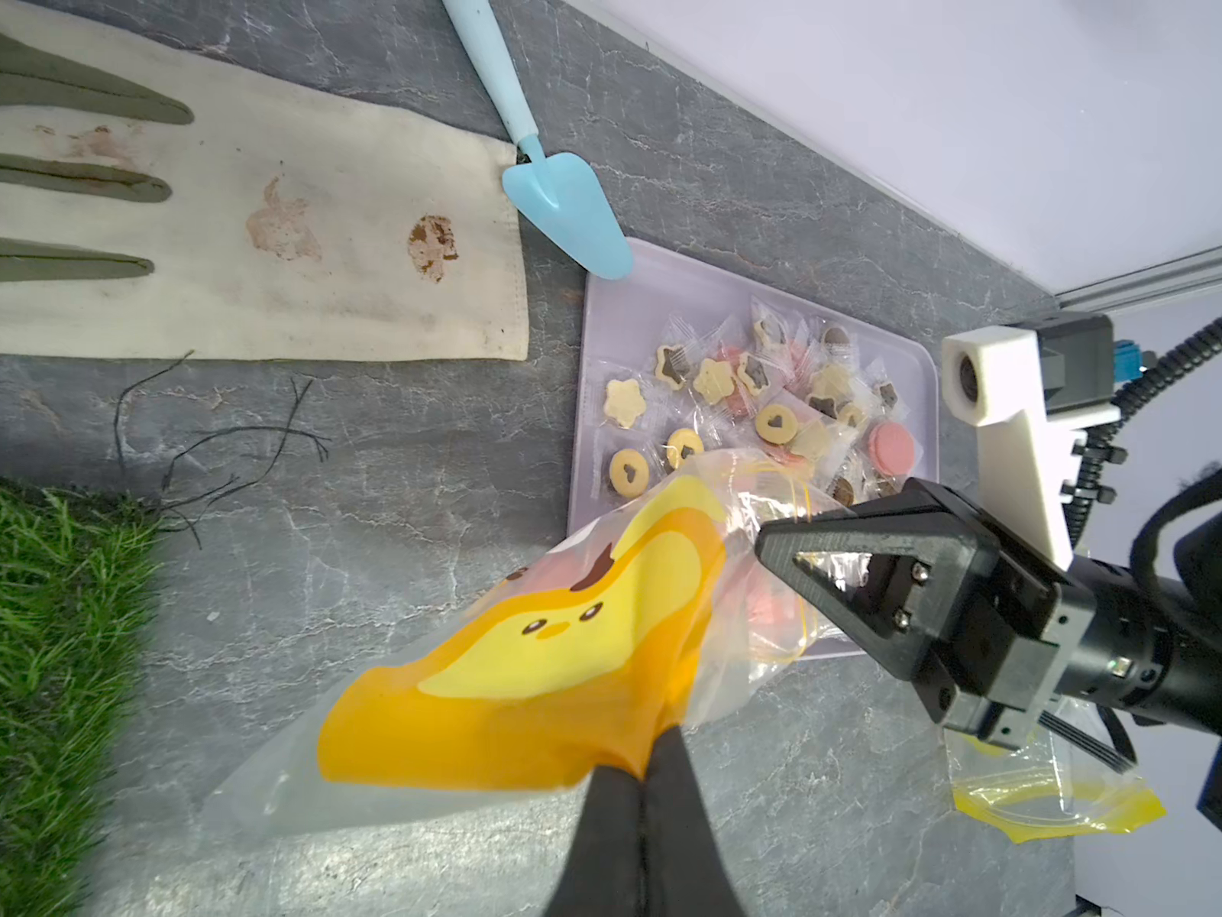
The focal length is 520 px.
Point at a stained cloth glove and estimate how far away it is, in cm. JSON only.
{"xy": [168, 202], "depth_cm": 23.6}
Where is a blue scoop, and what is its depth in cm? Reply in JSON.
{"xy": [555, 189], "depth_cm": 33.4}
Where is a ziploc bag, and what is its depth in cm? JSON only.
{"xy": [1044, 791], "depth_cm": 44.2}
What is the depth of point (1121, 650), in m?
0.190
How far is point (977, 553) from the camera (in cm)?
19.1
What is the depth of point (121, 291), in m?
0.228
